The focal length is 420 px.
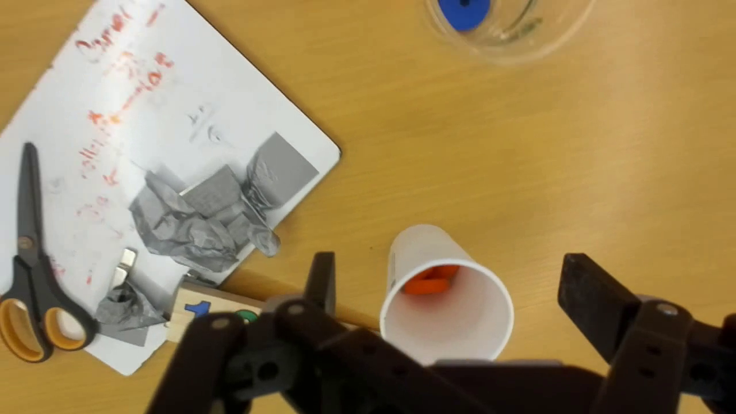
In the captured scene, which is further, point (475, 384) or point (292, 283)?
point (292, 283)

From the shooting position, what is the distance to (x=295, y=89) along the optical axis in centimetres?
32.8

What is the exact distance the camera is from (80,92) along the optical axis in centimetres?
31.7

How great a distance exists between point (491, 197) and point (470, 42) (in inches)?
5.01

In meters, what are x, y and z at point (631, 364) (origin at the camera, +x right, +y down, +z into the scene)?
(0.054, 0.032, 0.087)

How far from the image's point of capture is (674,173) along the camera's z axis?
1.191 feet

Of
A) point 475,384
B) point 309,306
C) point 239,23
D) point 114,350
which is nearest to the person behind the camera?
point 475,384

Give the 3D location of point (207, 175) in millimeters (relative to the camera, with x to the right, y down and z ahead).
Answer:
(-129, -28, 337)

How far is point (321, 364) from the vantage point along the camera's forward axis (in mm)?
95

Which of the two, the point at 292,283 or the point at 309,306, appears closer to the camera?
the point at 309,306

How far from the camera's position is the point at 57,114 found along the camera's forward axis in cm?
32.1

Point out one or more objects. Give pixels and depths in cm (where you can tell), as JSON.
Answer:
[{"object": "whiteboard", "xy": [195, 74], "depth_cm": 31.6}, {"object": "clear cup", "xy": [528, 58]}, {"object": "blue disc", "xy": [464, 11]}, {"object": "white cup", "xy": [422, 246], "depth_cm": 29.9}]

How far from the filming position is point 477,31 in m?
0.319

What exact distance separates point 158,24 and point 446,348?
0.311 metres

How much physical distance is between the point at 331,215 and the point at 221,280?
0.112 meters

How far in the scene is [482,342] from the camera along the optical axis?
0.288 metres

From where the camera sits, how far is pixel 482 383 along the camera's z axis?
9.0 centimetres

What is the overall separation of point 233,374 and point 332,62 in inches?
10.57
